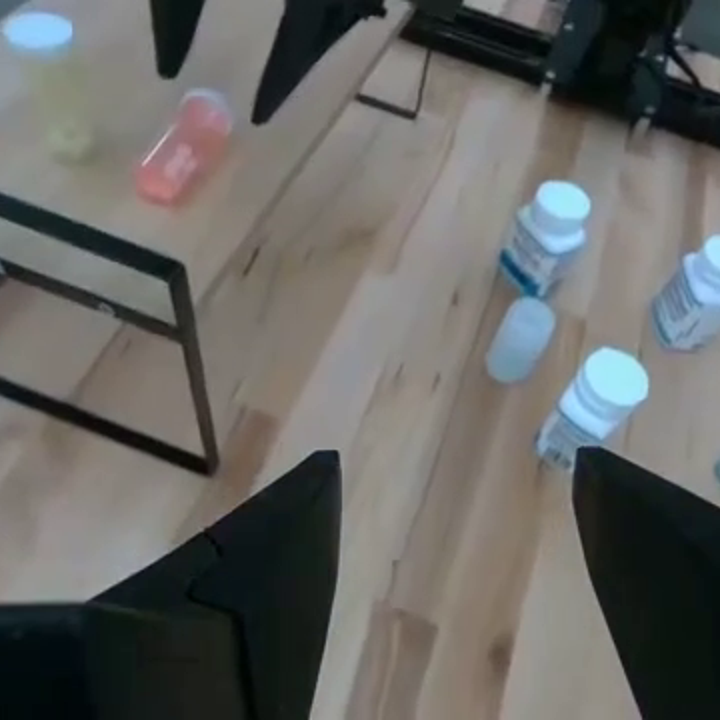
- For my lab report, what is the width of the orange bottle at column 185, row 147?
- approx. 2.9 cm
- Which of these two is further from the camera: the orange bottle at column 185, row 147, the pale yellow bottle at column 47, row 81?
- the orange bottle
